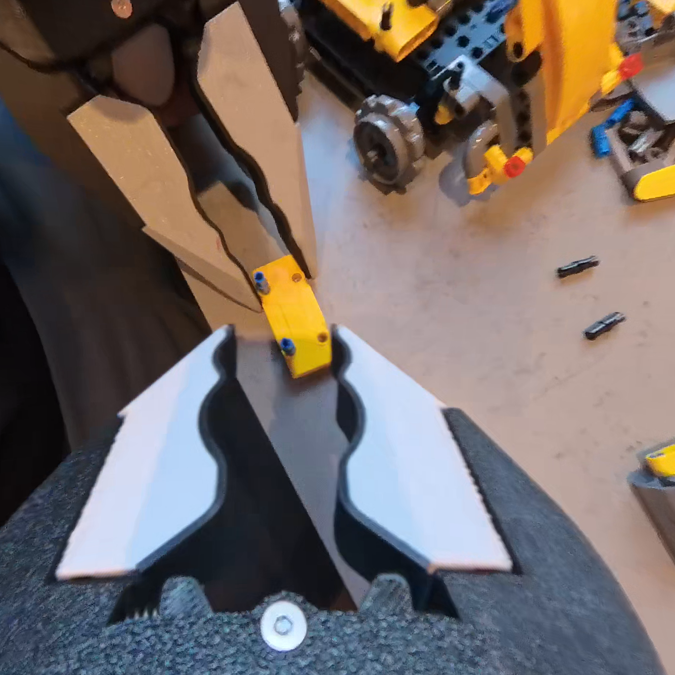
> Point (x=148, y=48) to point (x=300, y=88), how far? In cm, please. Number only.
9.6
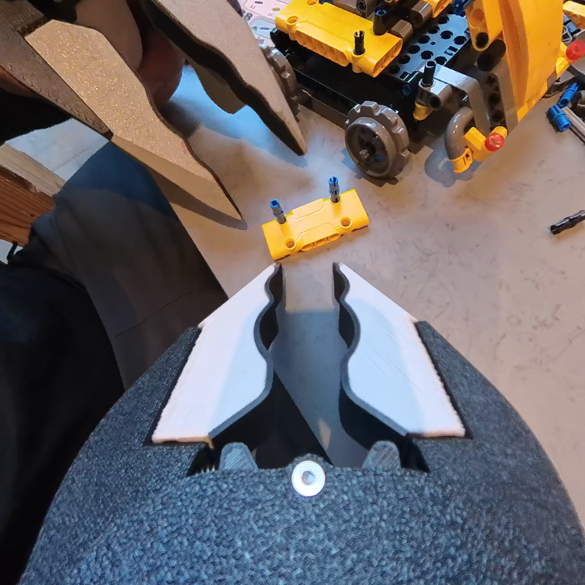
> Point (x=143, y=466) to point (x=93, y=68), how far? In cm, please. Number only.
15.3
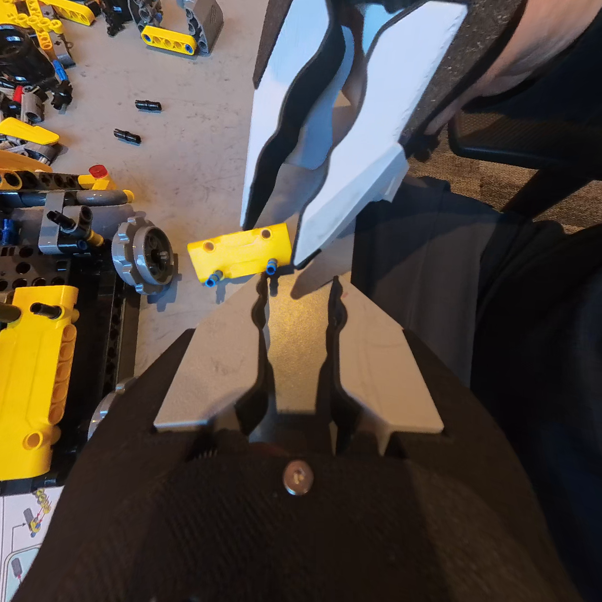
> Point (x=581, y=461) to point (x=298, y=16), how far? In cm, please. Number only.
26.1
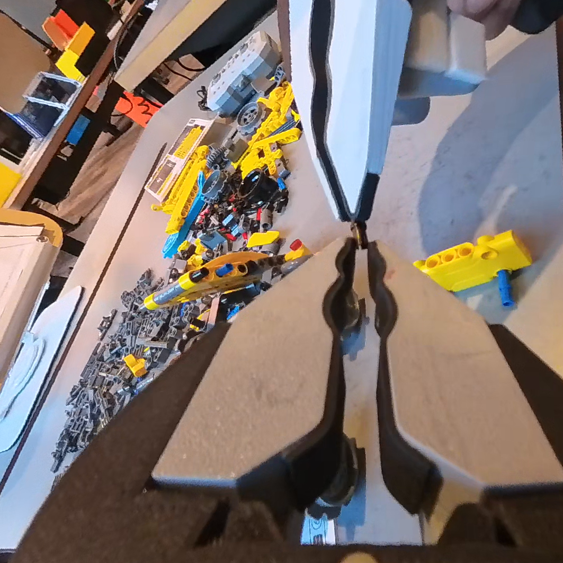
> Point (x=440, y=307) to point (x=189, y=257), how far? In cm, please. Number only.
36.3
